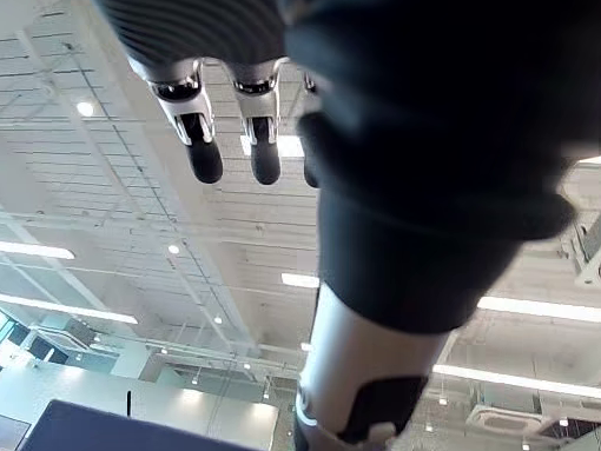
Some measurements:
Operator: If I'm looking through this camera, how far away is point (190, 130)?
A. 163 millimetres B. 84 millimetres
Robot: A
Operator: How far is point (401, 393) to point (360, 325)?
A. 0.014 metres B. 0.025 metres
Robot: B
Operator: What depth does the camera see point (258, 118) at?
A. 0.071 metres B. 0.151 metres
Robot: B
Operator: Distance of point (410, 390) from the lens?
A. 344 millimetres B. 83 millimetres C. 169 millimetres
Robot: B
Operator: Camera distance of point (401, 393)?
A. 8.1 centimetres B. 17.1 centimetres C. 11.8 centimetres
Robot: A
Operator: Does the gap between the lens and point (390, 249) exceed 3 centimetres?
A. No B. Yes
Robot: B
